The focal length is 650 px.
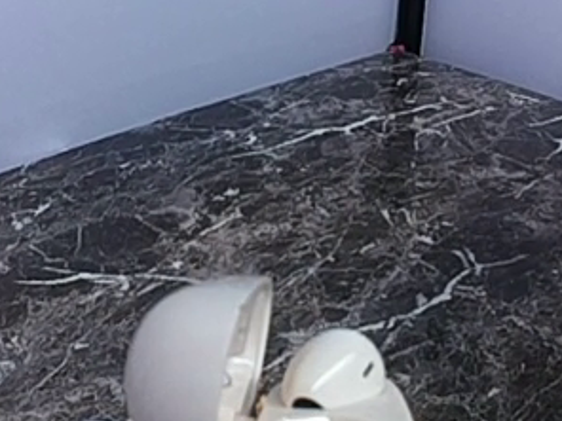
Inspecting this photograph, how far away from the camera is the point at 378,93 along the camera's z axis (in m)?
0.75

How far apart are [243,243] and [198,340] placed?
0.41m

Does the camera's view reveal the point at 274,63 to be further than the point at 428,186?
Yes

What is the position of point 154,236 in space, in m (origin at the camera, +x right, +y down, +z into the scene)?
(-0.094, 0.020, 0.480)

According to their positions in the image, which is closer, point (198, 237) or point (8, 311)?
point (8, 311)

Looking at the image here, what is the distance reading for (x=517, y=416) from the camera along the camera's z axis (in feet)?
1.07

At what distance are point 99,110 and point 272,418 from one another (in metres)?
0.62

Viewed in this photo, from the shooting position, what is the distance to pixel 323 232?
1.603 ft

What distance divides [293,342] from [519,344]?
0.14m

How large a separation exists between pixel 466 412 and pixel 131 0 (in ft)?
1.67

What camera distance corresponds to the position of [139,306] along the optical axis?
40.9cm

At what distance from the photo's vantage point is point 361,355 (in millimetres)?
98

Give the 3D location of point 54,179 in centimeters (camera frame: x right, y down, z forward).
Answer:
(-20.1, -2.6, 55.5)

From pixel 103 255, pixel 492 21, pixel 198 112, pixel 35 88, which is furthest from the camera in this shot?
pixel 492 21

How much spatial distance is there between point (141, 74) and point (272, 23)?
0.635 feet

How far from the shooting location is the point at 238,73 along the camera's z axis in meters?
0.78

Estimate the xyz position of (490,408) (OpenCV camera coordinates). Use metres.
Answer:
(0.113, 0.110, 0.333)

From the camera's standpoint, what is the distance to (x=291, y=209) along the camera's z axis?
51.6cm

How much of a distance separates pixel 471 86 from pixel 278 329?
50.8 cm

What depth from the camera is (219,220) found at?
501mm

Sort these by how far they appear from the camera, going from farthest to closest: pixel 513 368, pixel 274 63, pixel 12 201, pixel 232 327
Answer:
1. pixel 274 63
2. pixel 12 201
3. pixel 513 368
4. pixel 232 327

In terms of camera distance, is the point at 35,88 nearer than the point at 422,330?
No

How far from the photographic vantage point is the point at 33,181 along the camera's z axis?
1.805 feet
